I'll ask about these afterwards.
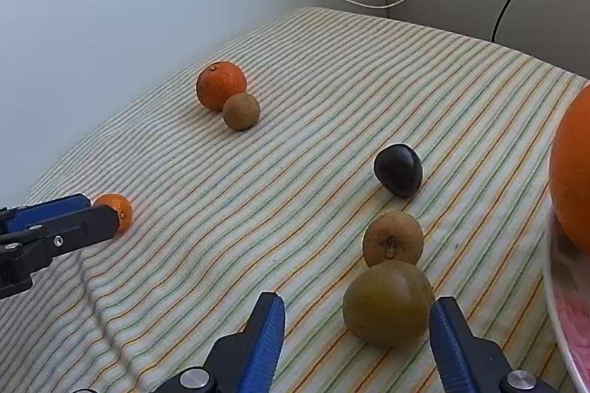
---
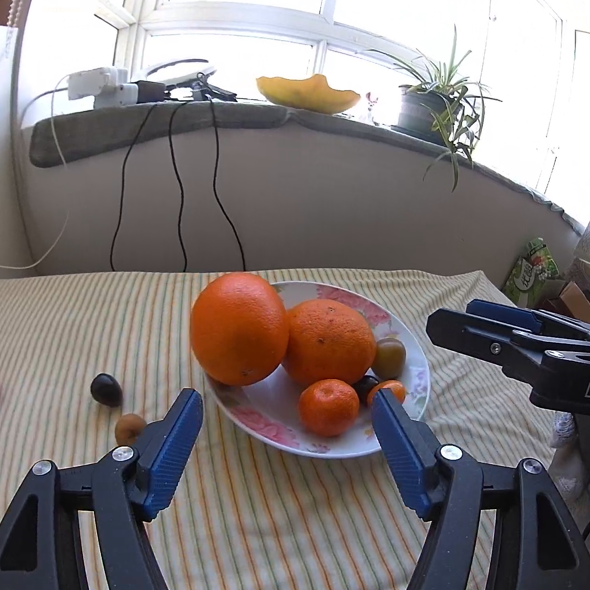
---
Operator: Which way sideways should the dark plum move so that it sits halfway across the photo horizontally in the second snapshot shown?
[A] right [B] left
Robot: [A]
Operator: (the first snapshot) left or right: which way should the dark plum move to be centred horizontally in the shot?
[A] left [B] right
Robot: [A]
